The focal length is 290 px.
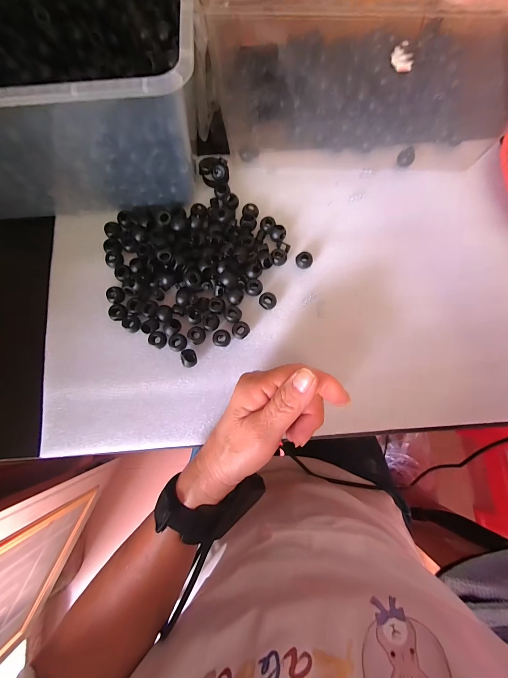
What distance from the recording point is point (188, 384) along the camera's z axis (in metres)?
0.29

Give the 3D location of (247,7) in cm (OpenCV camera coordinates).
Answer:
(-0.4, -21.8, 19.1)

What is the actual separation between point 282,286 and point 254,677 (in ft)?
0.98

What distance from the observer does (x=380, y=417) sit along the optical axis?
0.27 m

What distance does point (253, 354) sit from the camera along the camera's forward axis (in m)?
0.29

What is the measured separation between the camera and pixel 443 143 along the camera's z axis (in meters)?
0.34

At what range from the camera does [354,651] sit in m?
0.20

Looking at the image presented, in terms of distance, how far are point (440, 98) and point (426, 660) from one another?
52.6cm

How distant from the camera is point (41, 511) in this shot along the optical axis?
1.962 ft

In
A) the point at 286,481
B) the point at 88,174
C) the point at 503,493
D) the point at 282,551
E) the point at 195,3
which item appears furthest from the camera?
the point at 503,493

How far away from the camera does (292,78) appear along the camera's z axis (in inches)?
13.75

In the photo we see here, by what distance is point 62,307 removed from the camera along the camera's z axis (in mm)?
300

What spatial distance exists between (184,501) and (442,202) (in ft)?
1.29

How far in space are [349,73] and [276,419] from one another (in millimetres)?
404

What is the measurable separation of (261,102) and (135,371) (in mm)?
341

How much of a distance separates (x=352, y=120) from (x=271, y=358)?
0.946 feet

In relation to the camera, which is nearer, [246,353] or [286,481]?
[246,353]

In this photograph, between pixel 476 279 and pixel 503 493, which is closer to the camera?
pixel 476 279

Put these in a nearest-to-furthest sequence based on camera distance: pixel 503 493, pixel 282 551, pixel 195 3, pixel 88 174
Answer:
1. pixel 195 3
2. pixel 88 174
3. pixel 282 551
4. pixel 503 493

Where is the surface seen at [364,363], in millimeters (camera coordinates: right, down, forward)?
(107, 24, 281)

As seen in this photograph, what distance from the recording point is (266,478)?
1.314 feet

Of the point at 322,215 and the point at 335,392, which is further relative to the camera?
the point at 322,215

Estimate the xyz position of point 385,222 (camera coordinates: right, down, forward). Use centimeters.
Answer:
(14.4, -12.7, 31.8)
